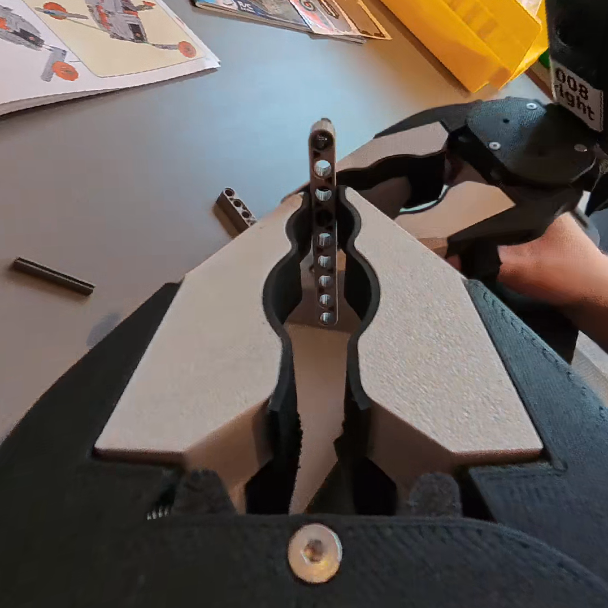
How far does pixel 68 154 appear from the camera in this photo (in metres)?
0.22

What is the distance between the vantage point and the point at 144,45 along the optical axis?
10.97 inches

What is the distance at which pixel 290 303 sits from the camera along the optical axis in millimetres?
110

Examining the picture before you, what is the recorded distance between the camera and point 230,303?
9.2cm

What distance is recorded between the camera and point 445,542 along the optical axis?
0.06 m

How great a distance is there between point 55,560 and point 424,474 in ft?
0.15

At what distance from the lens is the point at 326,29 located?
1.308 ft

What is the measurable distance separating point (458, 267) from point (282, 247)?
15.8cm

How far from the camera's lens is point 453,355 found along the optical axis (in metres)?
0.08

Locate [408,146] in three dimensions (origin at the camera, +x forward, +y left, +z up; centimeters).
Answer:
(23.9, -5.9, 8.8)

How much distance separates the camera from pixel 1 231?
19.6cm

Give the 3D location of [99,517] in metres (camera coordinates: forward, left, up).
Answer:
(0.063, 0.025, -0.026)

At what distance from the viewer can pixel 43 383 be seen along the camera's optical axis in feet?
0.60

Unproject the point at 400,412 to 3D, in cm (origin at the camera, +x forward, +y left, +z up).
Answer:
(7.2, -1.5, -1.6)
